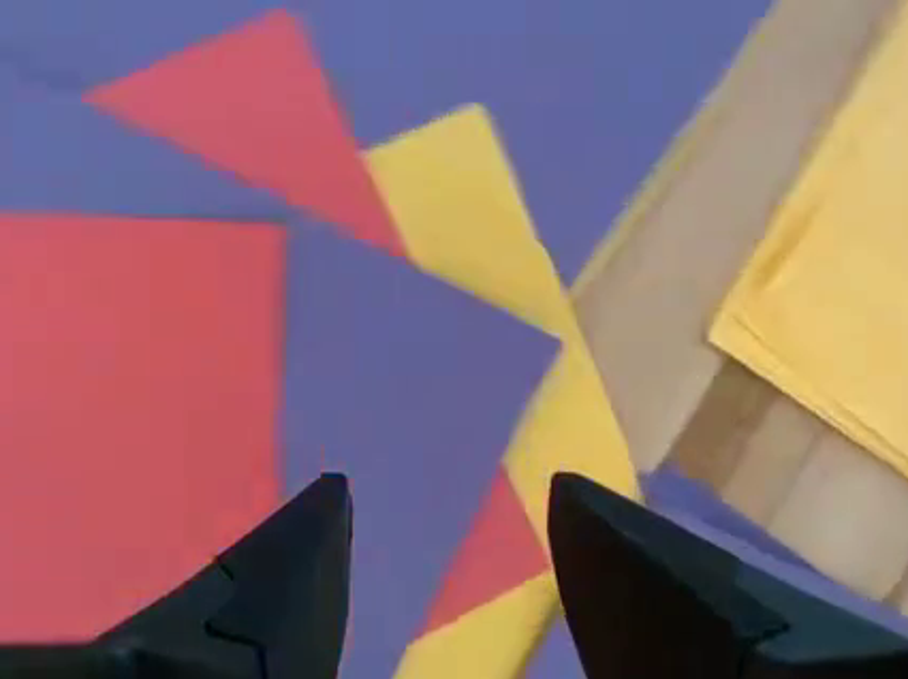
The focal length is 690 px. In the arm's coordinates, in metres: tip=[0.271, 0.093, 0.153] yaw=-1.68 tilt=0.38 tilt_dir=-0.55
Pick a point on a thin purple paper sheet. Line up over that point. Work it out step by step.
Thin purple paper sheet: pixel (415, 366)
Where the gripper would land: (358, 440)
Gap right in the picture ≈ 0.020 m
Gap up in the picture ≈ 0.027 m
Picture right, in the arm's axes = (cos(yaw), sin(yaw)) = (cos(-1.68), sin(-1.68)) = (-0.109, -0.994)
Picture up, in the arm's axes = (-sin(yaw), cos(yaw)) = (0.994, -0.109)
Move = gap right × picture right + gap up × picture up = 0.020 × (-0.109, -0.994) + 0.027 × (0.994, -0.109) = (0.025, -0.023) m
New position = tip + move = (0.271, 0.093) + (0.025, -0.023) = (0.296, 0.070) m
Length of the move = √(0.025² + (-0.023)²) = 0.034 m
Lined up before moving (within 0.02 m)? 0.034 ≥ 0.02, so no
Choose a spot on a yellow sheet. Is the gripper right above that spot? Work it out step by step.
Yellow sheet: pixel (898, 308)
Where the gripper would land: (358, 440)
Gap right in the picture ≈ 0.228 m
Gap up in the picture ≈ 0.051 m
Picture right, in the arm's axes = (cos(yaw), sin(yaw)) = (cos(-1.68), sin(-1.68)) = (-0.109, -0.994)
Picture up, in the arm's axes = (-sin(yaw), cos(yaw)) = (0.994, -0.109)
Move = gap right × picture right + gap up × picture up = 0.228 × (-0.109, -0.994) + 0.051 × (0.994, -0.109) = (0.026, -0.232) m
New position = tip + move = (0.271, 0.093) + (0.026, -0.232) = (0.297, -0.139) m
Length of the move = √(0.026² + (-0.232)²) = 0.233 m
Lined up (within 0.02 m)? 0.233 ≥ 0.02, so no
